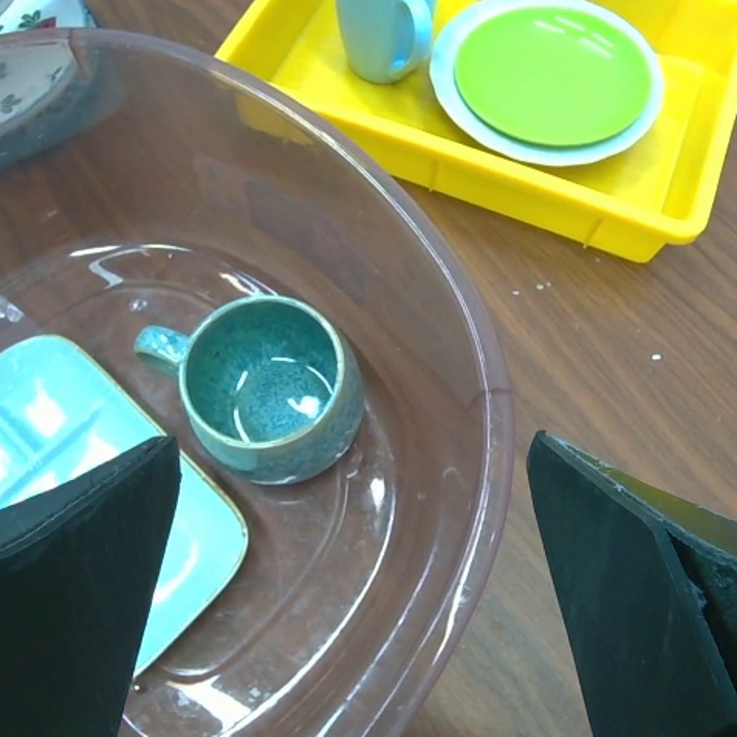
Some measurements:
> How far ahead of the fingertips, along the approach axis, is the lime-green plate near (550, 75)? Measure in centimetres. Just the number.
40.7
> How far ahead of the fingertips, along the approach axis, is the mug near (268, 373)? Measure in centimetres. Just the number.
17.5
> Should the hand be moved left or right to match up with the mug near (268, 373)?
left
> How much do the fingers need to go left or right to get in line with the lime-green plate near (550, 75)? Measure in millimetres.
153 to the right
